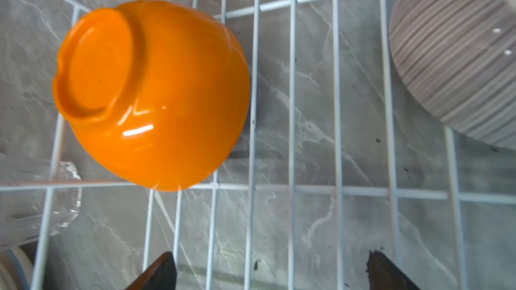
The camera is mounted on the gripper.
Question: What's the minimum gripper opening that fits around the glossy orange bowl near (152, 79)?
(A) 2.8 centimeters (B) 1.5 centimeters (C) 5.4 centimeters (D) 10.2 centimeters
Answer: (D) 10.2 centimeters

